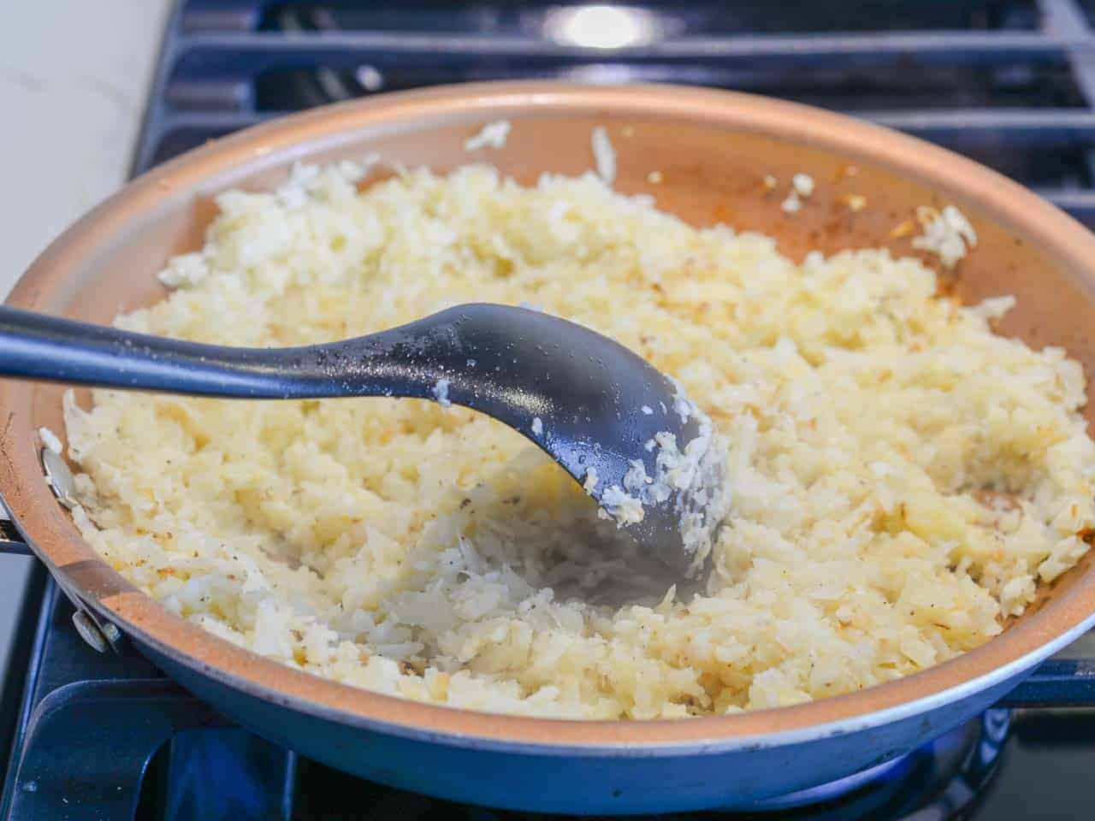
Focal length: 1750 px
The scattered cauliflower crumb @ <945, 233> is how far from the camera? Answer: 50.9 centimetres
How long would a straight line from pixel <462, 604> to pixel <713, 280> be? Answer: 14.6 centimetres
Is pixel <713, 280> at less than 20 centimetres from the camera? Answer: no
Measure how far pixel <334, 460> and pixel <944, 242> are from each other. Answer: 18.9 centimetres
